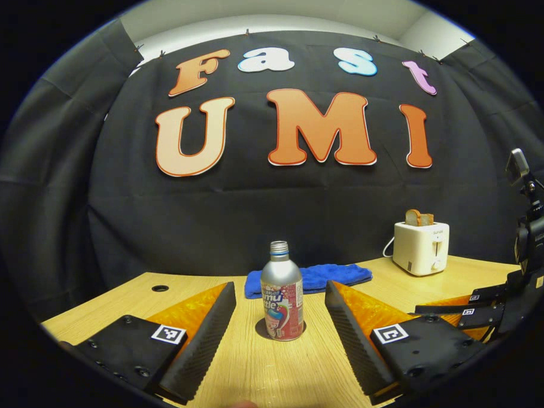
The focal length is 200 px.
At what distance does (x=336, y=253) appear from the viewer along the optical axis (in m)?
0.61

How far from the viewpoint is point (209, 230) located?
548 mm

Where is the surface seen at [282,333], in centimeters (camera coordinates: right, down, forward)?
(1.5, 22.3, 22.7)

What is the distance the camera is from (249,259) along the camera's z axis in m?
0.57

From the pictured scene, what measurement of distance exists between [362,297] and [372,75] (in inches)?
35.95

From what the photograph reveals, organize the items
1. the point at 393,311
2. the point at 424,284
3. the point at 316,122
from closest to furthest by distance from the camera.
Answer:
the point at 393,311 → the point at 424,284 → the point at 316,122

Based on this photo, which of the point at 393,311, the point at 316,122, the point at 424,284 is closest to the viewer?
the point at 393,311

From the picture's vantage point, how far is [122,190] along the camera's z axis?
52.8cm

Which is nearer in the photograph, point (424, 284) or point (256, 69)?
point (424, 284)

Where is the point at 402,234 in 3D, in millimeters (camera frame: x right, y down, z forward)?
(436, 118, 527)

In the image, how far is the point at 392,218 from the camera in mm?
639

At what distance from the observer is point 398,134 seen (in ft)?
1.96

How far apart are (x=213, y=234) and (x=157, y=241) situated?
210 mm

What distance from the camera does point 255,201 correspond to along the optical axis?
1.798ft

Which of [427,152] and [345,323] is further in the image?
[427,152]

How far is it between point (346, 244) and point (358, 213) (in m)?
0.13

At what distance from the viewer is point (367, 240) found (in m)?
0.63

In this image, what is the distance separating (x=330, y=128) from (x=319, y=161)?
133 mm

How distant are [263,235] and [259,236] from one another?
13mm

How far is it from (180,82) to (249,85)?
32.5cm

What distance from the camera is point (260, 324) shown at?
28.6cm

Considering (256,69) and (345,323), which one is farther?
(256,69)

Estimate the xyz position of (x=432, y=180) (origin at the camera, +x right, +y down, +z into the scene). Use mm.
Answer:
(646, -106, 564)
